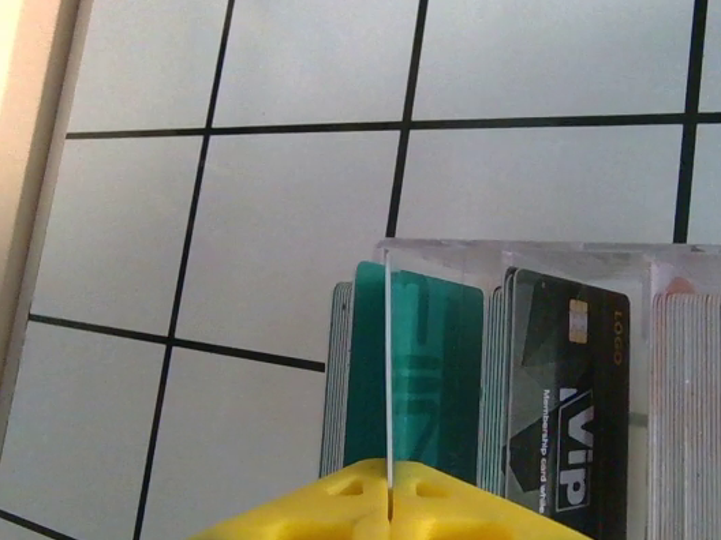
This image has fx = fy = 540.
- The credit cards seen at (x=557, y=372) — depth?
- 13.1 centimeters
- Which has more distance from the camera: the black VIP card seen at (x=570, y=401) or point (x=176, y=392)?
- Point (x=176, y=392)
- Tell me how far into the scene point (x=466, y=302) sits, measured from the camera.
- 13.7 centimeters
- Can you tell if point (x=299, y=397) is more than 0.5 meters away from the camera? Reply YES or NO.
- NO
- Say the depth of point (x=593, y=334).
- 14.0 centimeters
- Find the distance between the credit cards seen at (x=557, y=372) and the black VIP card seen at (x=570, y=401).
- 0.9 centimeters
